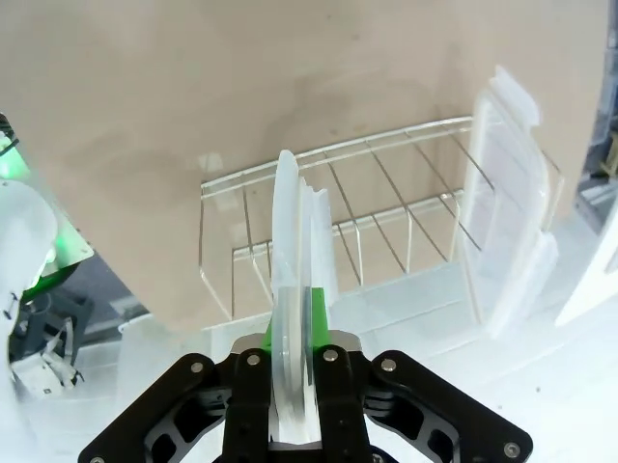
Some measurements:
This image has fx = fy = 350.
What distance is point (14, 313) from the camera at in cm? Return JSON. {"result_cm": 33}
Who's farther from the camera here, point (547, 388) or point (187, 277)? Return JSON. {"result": "point (547, 388)"}
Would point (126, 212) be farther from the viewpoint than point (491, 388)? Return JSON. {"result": false}
